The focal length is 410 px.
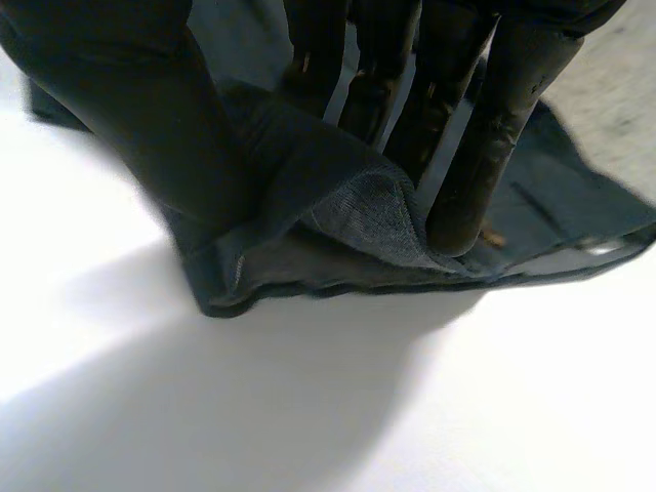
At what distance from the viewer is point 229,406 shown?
157mm

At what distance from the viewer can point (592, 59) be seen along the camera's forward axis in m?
0.546

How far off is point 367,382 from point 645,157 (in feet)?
1.895

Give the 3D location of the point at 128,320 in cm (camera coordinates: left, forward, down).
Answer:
(8.3, 17.0, 3.3)

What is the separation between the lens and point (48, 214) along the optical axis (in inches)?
7.71

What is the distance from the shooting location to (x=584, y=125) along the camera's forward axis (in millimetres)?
569

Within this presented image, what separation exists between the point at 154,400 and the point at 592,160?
25.25 inches

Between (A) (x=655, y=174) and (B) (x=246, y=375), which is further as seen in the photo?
(A) (x=655, y=174)

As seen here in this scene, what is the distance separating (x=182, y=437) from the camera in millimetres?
146

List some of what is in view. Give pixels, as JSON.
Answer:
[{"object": "shorts", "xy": [309, 267]}]

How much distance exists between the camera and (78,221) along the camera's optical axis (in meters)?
0.197

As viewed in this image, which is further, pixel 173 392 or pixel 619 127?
pixel 619 127

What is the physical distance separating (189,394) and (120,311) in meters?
0.048

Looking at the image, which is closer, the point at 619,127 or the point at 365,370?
the point at 365,370

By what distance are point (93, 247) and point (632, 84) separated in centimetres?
65.2

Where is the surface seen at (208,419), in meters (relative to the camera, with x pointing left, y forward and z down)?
(0.044, 0.152, 0.067)

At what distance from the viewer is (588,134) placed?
0.569 m

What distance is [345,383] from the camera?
173 mm
